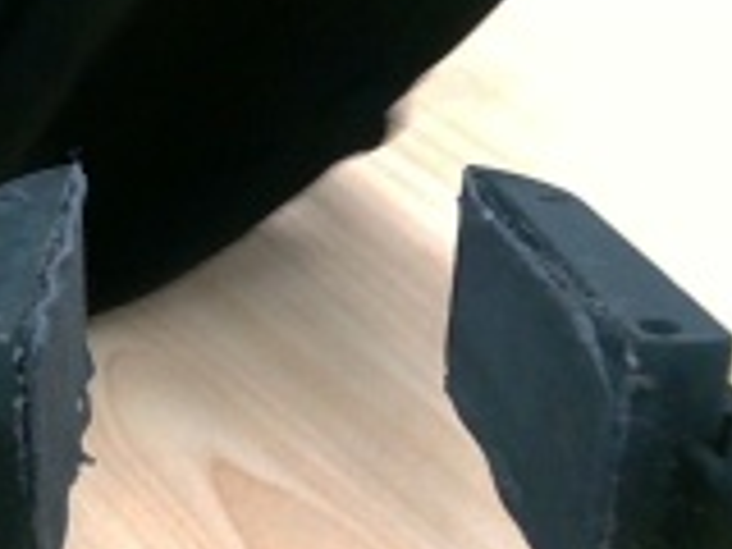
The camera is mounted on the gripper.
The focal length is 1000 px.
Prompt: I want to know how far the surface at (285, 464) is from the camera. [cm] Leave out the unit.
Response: 23.4

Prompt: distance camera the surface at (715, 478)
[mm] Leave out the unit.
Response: 75

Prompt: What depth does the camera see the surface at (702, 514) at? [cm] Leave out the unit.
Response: 7.7

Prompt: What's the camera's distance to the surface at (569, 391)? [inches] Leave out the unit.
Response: 3.2

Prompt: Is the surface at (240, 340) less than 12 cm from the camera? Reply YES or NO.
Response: NO.

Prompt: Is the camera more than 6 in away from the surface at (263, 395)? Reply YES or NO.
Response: YES.

